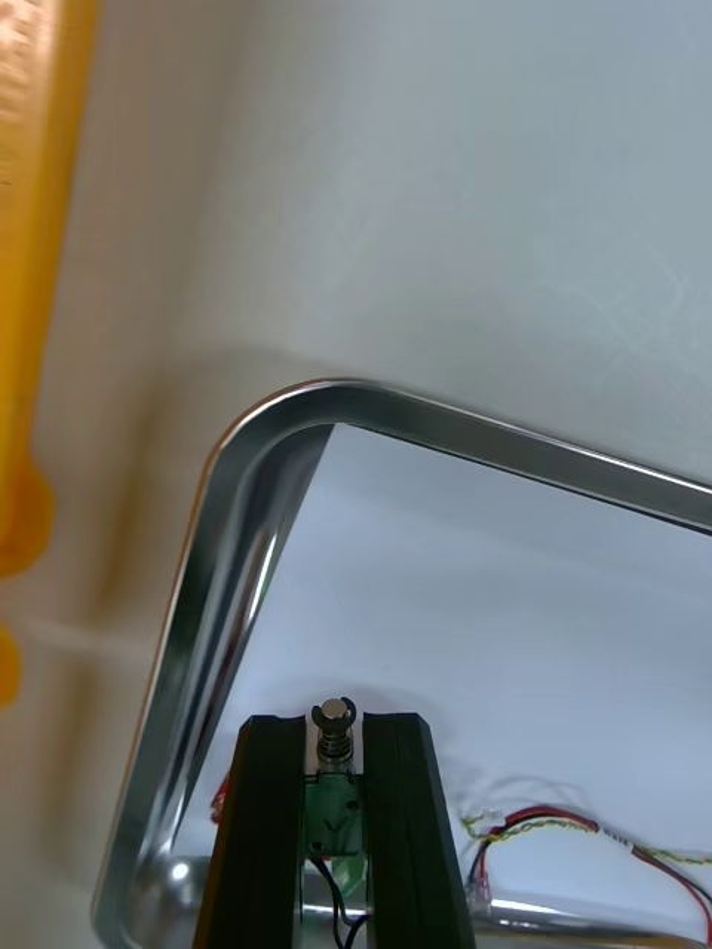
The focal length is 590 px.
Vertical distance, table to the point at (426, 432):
0.031 m
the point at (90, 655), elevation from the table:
0.000 m
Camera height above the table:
0.178 m
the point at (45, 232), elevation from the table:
0.068 m
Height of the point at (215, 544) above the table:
0.030 m
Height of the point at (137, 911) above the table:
0.022 m
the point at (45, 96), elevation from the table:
0.068 m
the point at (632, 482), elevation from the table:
0.031 m
